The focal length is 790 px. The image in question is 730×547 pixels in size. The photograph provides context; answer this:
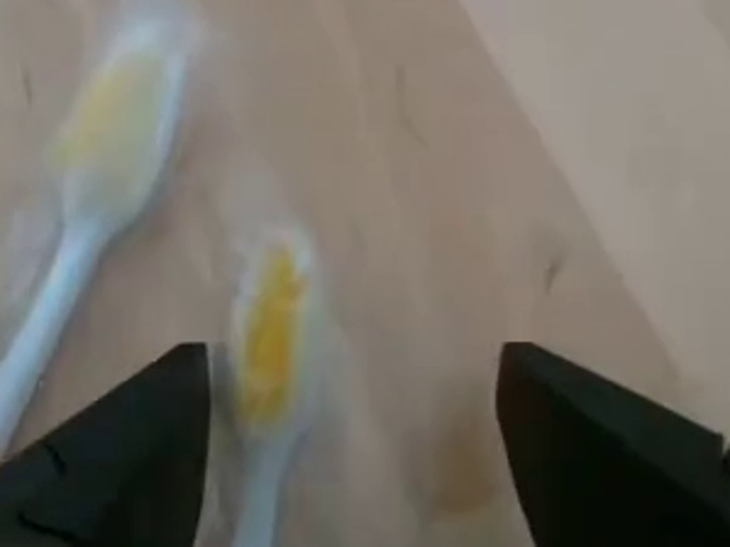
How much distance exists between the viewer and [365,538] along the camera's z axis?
0.112 meters

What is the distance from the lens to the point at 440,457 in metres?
0.118

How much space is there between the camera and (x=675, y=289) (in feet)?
0.445

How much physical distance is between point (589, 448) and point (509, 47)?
8.8cm

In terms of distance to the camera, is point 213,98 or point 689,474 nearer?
point 689,474

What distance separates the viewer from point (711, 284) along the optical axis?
0.449ft

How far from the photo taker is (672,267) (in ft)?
0.450

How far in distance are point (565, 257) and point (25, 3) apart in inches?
4.15

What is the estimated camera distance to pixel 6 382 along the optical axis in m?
0.111

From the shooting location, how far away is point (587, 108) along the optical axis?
146 millimetres

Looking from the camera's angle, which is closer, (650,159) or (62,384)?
(62,384)

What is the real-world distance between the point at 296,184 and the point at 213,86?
0.024 m

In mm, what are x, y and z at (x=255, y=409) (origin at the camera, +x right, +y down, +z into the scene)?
(-16, 20, 116)

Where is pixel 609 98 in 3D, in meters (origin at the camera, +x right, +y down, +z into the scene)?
(0.044, -0.032, 0.148)

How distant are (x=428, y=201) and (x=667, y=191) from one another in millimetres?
43

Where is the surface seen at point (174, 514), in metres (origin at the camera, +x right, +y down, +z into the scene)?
(-0.021, 0.026, 0.084)

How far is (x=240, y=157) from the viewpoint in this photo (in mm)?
131

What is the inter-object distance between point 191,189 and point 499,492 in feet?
0.218

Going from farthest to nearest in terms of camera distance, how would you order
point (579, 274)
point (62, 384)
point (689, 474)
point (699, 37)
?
point (699, 37) > point (579, 274) > point (62, 384) > point (689, 474)

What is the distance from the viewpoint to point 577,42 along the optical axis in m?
0.152

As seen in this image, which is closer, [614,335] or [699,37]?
[614,335]

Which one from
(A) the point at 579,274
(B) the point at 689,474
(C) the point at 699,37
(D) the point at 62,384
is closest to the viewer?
(B) the point at 689,474

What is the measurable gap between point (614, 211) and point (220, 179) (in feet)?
0.221
